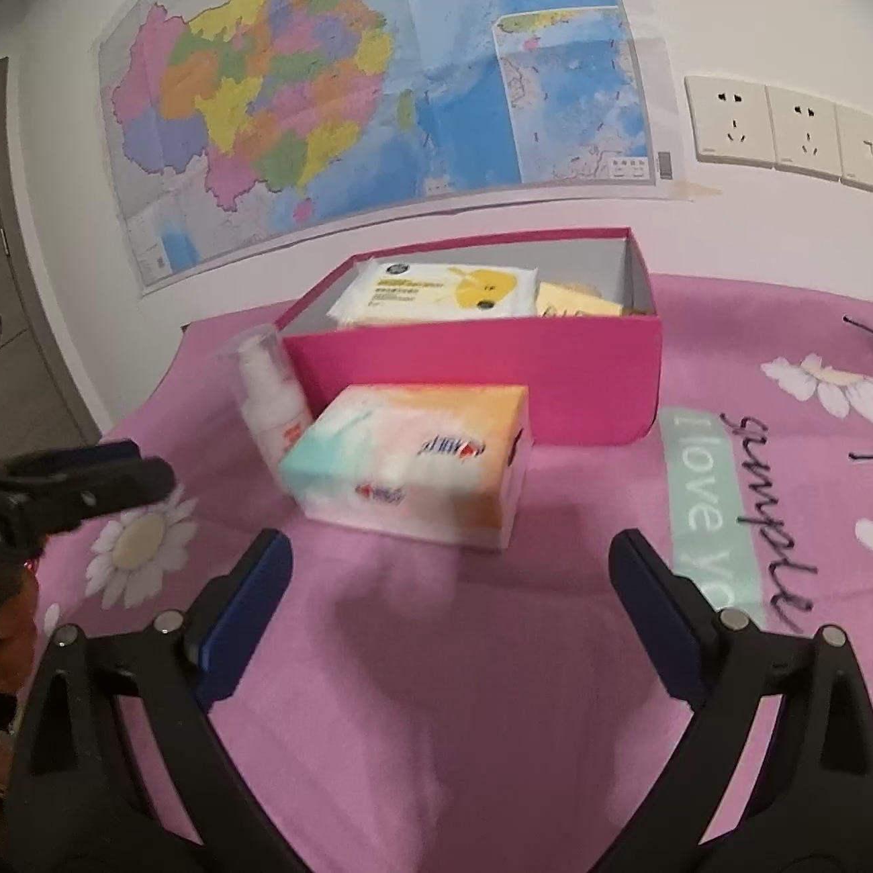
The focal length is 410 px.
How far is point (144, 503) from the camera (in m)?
0.127
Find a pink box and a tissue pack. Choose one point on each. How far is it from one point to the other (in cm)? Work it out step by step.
Pink box: at (589, 374), depth ≈ 22.8 cm
Tissue pack: at (422, 462), depth ≈ 19.9 cm
Offset in the image plane ≈ 10.5 cm
Depth offset = 22.8 − 19.9 = 2.9 cm
Distance = √(offset in the image plane² + depth offset²) = √(10.5² + 2.9²) = 10.9 cm
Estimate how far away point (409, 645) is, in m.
0.173
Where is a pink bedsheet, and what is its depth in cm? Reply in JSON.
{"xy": [429, 707], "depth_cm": 14.5}
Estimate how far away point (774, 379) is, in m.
0.272
